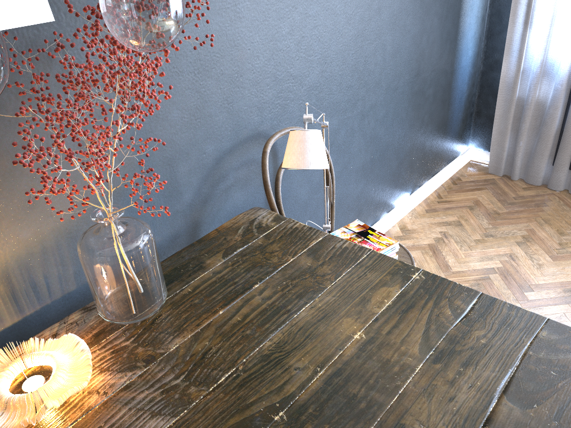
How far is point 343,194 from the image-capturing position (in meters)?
2.43

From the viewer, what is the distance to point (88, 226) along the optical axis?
141 cm

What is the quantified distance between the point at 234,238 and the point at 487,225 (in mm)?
1834

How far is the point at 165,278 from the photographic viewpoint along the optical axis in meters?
1.40

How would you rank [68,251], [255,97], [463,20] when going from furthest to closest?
[463,20] > [255,97] > [68,251]

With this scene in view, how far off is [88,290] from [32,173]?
401mm

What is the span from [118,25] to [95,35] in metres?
0.23

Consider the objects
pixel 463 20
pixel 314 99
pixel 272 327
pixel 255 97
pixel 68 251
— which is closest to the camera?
pixel 272 327

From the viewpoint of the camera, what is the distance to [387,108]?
2.51 metres

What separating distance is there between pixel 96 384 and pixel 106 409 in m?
0.08

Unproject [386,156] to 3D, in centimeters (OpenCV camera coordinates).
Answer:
(54, -35, 266)

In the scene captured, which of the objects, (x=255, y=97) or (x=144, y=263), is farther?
(x=255, y=97)

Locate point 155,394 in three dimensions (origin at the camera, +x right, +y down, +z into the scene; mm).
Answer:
(-277, 369, 1055)

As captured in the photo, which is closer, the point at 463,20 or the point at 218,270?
the point at 218,270

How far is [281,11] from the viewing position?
173 centimetres

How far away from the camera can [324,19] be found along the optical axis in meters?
1.92

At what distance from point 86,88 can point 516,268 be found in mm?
2238

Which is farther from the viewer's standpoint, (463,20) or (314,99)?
(463,20)

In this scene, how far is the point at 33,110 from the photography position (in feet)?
3.56

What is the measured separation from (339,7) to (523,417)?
63.5 inches

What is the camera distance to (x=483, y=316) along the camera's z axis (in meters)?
1.19

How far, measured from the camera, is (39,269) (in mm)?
1332

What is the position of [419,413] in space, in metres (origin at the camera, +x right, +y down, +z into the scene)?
(0.26, 0.38, 0.98)
